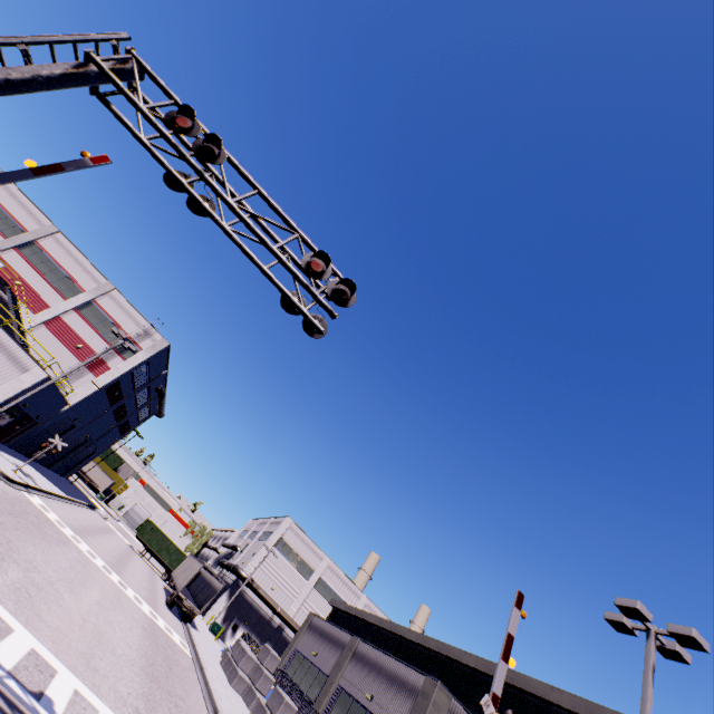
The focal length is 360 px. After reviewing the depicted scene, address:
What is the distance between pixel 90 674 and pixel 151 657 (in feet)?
23.8

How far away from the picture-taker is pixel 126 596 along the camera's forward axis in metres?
21.3

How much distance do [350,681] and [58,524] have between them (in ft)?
66.0

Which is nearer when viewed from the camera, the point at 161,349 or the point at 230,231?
the point at 230,231

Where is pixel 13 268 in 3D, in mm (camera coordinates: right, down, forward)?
(-32432, -8385, 33750)

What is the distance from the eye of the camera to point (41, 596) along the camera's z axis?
11375 millimetres

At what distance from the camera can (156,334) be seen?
3741 centimetres

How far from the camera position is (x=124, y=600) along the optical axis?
19.9 m

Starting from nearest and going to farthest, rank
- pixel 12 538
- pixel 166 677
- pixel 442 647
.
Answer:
pixel 12 538
pixel 166 677
pixel 442 647

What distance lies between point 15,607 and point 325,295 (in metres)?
11.6

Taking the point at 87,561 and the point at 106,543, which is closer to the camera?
the point at 87,561

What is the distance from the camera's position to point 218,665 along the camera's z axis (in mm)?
25375

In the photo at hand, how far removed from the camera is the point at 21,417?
27250mm

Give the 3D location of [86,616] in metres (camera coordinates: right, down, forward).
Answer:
(-9.96, 9.55, 13.14)

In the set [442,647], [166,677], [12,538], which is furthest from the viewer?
[442,647]

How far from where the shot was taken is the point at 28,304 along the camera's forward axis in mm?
33188

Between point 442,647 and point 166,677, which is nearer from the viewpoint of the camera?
point 166,677

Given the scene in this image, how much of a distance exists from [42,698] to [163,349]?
33.8m

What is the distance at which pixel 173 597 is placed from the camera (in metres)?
30.9

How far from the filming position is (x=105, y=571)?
22109 millimetres

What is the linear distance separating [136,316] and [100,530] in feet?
73.0

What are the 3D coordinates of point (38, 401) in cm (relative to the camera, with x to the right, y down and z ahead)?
(-2420, 335, 2712)

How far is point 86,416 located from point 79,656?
109ft
